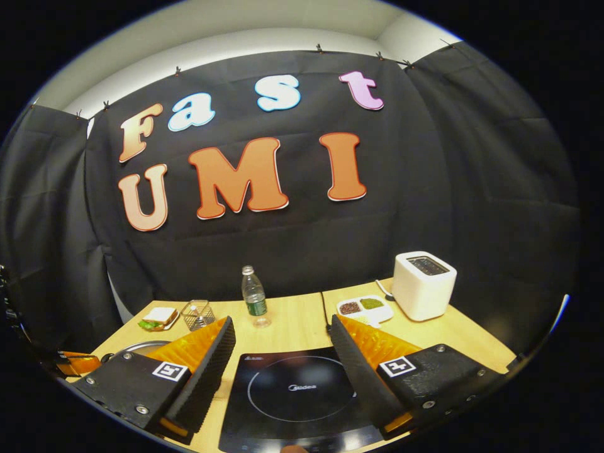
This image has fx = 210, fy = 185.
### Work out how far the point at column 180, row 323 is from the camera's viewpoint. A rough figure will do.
approximately 533 mm

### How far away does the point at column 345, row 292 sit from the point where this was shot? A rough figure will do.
approximately 706 mm

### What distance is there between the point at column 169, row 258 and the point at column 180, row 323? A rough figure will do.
approximately 355 mm

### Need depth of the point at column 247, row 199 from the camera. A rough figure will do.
approximately 751 mm

